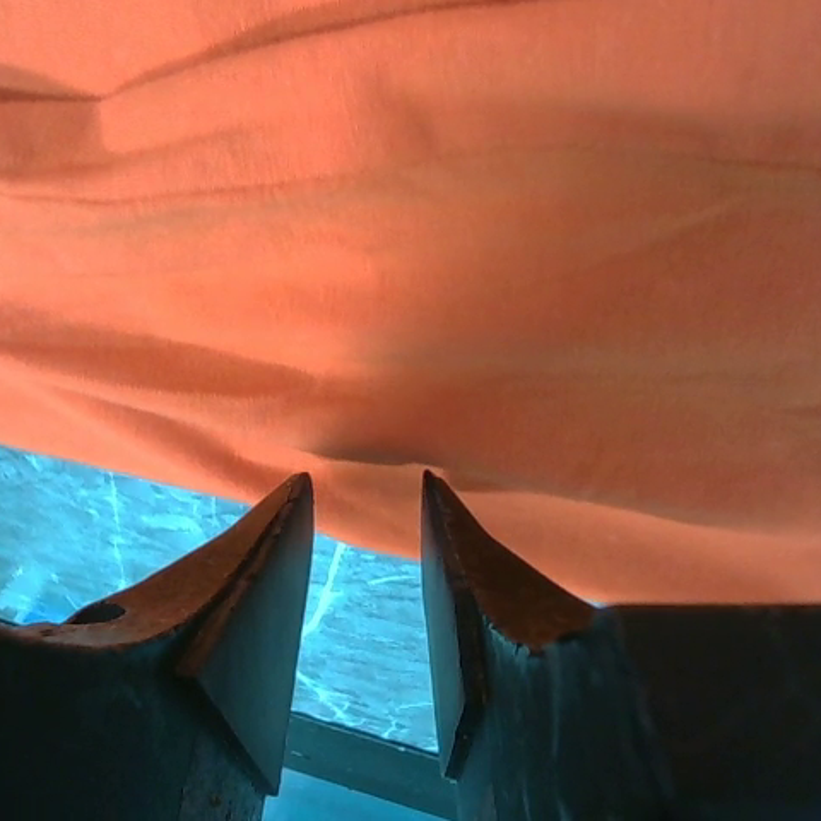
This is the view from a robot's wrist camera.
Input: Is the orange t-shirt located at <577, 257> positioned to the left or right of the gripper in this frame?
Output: right
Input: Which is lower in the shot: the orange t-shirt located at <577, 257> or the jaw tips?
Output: the jaw tips
